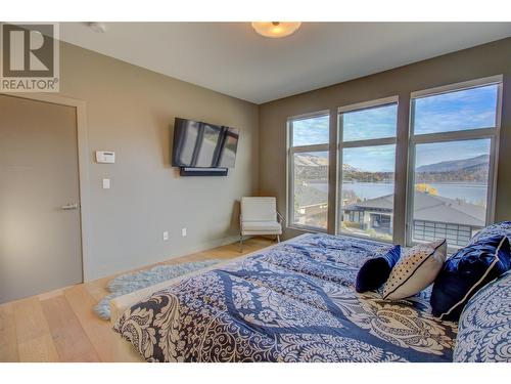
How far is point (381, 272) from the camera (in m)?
1.307
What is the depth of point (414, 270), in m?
1.158
